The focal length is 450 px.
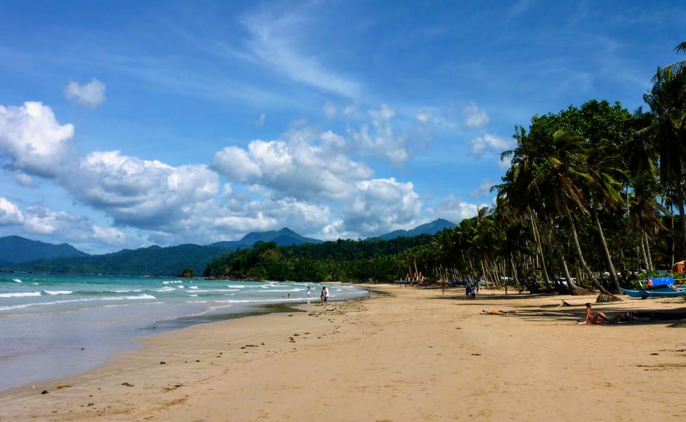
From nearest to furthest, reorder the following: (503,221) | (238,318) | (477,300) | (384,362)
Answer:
1. (384,362)
2. (238,318)
3. (477,300)
4. (503,221)

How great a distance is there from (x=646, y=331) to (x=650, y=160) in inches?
544

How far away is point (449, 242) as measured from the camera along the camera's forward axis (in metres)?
72.5

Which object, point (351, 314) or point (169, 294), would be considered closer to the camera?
point (351, 314)

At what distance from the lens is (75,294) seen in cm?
4841

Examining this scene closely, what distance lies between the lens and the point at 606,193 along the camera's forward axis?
2673cm

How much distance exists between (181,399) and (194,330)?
1115 cm

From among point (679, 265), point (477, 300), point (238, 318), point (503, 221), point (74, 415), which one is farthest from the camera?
point (503, 221)

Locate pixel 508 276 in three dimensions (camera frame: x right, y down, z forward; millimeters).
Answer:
(28637, 11281, 77562)

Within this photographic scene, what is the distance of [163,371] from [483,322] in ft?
42.5

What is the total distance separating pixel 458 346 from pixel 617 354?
3681mm

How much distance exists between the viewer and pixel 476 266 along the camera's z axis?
261ft

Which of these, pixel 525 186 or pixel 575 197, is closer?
pixel 575 197

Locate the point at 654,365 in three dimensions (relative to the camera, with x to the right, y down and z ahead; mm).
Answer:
(5760, 2858, 8297)

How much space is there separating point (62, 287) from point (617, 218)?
65063 mm

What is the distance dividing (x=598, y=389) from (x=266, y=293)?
58.6 m

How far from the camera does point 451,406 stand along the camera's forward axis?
20.9ft

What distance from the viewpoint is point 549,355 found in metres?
9.98

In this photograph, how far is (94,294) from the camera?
4797 cm

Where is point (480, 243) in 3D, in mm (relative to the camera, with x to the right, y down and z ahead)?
(16640, 3977, 54031)

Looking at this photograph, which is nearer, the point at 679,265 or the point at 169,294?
the point at 679,265

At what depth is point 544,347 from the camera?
36.2 ft

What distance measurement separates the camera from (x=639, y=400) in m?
6.16
